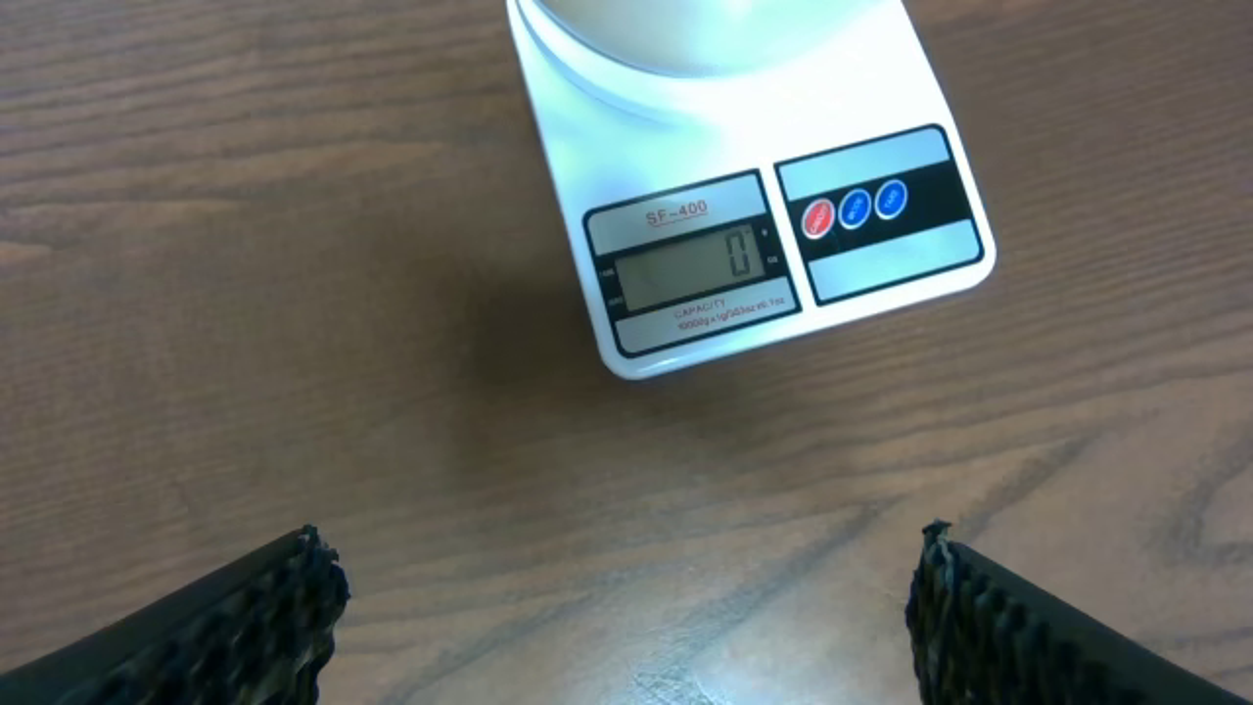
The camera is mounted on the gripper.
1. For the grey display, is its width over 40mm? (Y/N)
N
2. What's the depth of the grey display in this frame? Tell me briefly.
The grey display has a depth from the camera of 227mm.
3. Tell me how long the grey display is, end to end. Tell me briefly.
The overall length of the grey display works out to 51mm.
